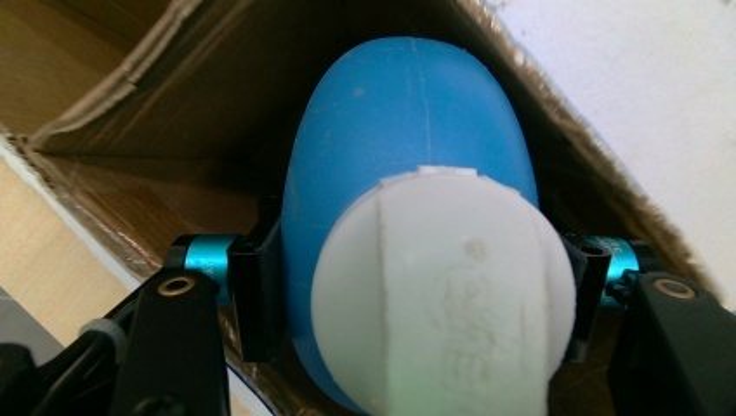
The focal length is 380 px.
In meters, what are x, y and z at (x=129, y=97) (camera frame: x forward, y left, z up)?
(0.101, 0.065, 0.030)

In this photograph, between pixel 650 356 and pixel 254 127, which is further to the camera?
pixel 254 127

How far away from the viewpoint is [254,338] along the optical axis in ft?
0.261

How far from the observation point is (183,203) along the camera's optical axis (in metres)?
0.131

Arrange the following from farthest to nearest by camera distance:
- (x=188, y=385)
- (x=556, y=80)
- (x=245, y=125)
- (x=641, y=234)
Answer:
(x=556, y=80) > (x=245, y=125) > (x=641, y=234) > (x=188, y=385)

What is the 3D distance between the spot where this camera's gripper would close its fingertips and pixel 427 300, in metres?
0.058

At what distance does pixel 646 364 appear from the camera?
0.210 ft

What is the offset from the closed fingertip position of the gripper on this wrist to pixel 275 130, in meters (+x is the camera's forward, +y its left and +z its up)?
(0.122, 0.068, 0.050)

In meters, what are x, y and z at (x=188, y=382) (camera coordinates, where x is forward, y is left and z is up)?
(0.052, 0.025, -0.024)

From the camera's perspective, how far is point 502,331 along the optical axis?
5.3 cm

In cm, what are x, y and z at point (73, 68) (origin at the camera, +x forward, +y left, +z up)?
(14.8, 11.7, 5.5)

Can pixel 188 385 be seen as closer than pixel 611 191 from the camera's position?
Yes

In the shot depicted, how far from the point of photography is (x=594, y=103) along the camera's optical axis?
0.239m

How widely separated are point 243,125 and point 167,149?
0.161 feet

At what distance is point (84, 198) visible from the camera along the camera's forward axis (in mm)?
95

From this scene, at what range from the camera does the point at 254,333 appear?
3.12 inches

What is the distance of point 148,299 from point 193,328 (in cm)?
1.2

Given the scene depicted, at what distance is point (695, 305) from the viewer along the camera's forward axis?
65mm

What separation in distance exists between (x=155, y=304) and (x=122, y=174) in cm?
7.2

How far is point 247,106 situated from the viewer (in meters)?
0.170

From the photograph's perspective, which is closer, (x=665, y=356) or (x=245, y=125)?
(x=665, y=356)

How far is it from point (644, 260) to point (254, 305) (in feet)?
0.266

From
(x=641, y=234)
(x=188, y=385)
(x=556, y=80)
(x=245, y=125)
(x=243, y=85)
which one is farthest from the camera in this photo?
(x=556, y=80)

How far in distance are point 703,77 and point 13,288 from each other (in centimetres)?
48.3

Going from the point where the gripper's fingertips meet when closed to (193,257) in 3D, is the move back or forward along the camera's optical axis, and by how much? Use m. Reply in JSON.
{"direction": "back", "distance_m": 0.034}

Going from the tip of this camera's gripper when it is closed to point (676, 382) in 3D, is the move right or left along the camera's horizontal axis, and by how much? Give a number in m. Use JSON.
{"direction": "right", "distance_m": 0.035}
